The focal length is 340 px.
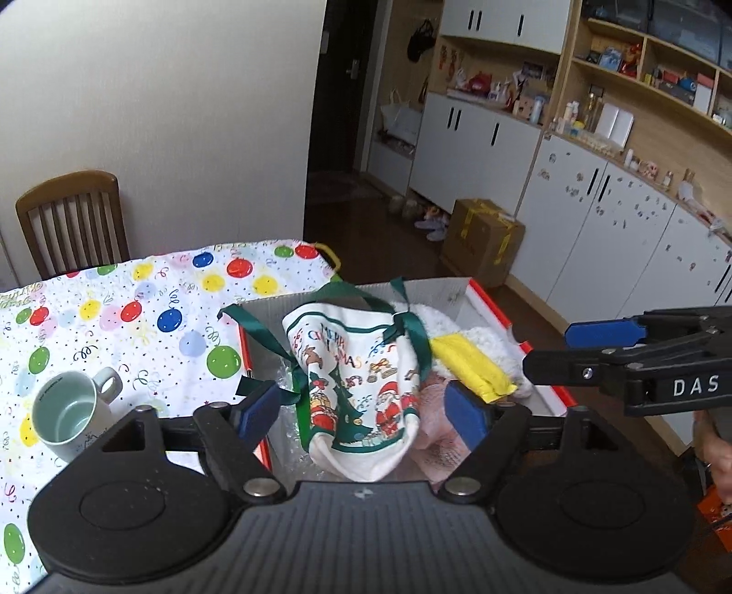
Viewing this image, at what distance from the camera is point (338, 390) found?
24.9 centimetres

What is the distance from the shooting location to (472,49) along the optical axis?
1806 mm

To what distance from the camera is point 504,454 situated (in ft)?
0.222

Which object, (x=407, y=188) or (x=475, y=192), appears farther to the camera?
(x=407, y=188)

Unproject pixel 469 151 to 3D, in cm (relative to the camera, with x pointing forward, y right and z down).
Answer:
(188.7, 65.4, -94.1)

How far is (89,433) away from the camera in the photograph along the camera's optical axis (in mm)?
211

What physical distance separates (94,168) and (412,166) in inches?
82.71

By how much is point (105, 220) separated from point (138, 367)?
33.36 inches

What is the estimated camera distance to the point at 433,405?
0.245 metres

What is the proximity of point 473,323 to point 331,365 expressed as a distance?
0.680 ft

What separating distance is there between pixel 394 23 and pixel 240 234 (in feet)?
7.489

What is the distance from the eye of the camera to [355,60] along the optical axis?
2.327 m

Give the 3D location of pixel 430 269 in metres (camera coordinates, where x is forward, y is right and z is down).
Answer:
(1.941, 0.388, -0.197)

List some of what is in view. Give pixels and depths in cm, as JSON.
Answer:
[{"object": "open cardboard box", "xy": [492, 315], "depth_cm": 36.4}]

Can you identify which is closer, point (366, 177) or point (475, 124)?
point (475, 124)

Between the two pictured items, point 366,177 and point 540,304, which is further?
point 366,177

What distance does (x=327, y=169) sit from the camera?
9.450 ft

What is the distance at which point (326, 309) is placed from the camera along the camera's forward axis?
0.325m
